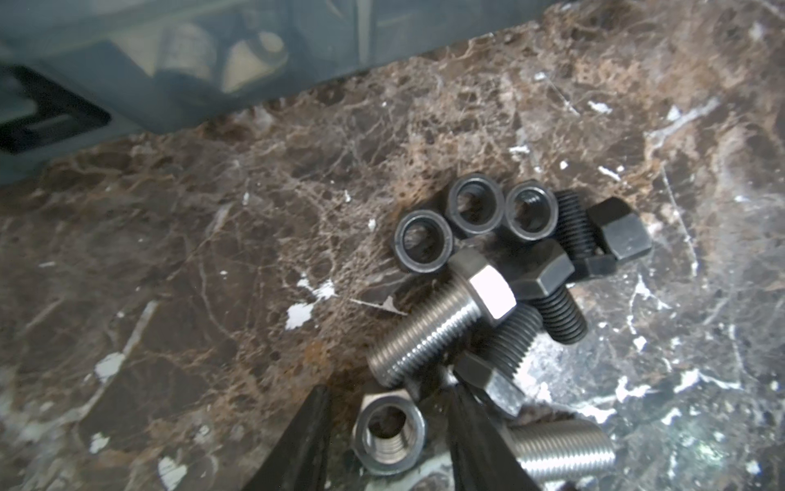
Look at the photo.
Q1. Which direction and how far sideways to align the fingertips with the silver screw at (x=475, y=295)?
A1. Right by 0.027 metres.

Q2. Teleop question: on the wrist feed, do I drive up or down to aim at the silver screw at (x=475, y=295)?
A2. Up.

Q3. how far till the fingertips are even with the silver screw at (x=475, y=295)
A3. 0.007 metres.

